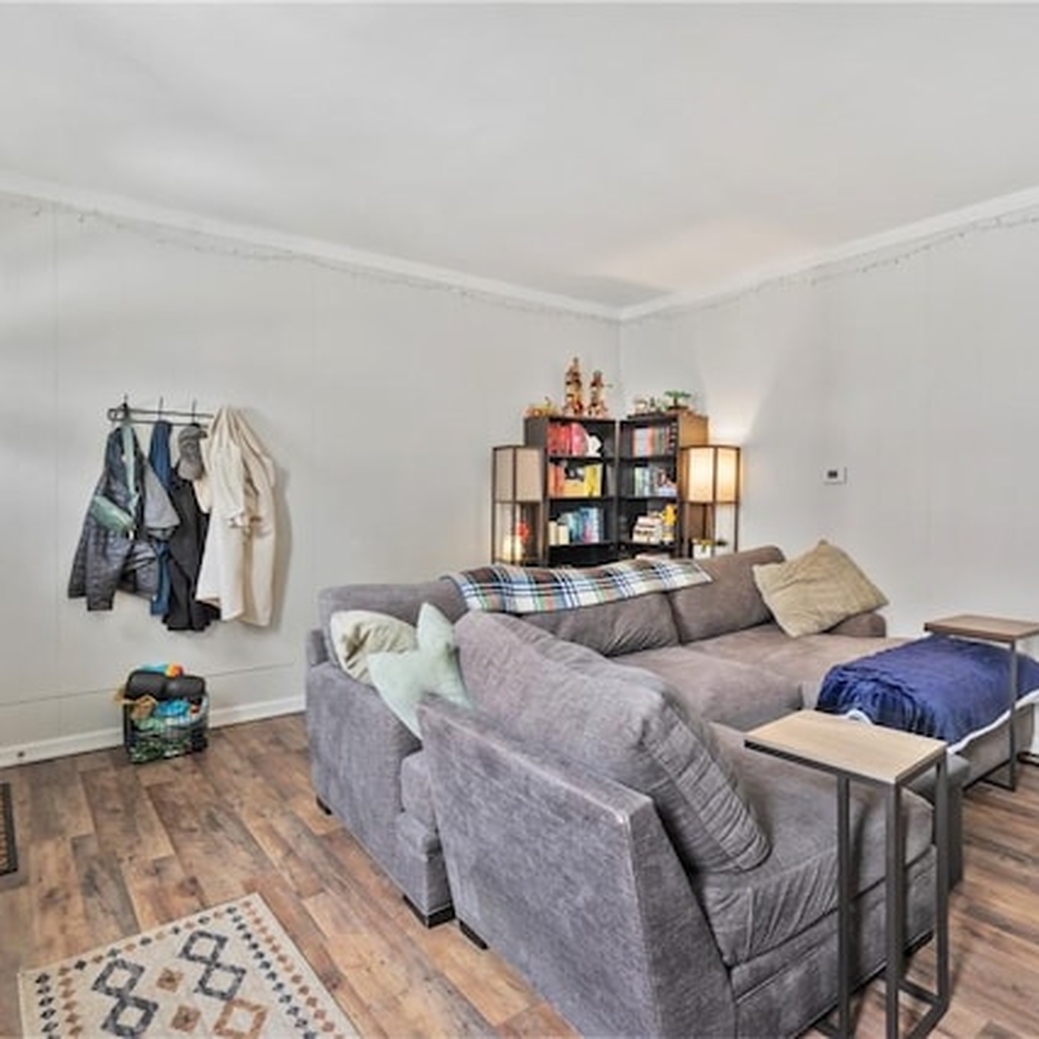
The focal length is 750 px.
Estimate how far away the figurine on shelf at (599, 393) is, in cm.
566.4
